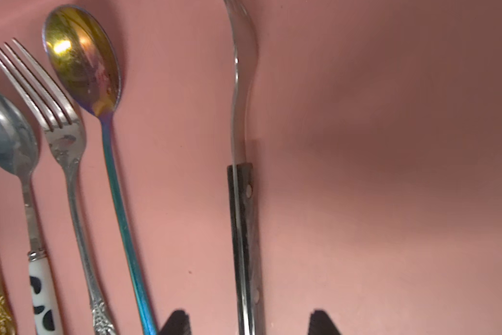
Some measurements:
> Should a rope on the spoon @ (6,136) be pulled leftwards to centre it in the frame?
no
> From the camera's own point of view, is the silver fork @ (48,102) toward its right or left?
left
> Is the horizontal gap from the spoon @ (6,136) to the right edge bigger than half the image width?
yes
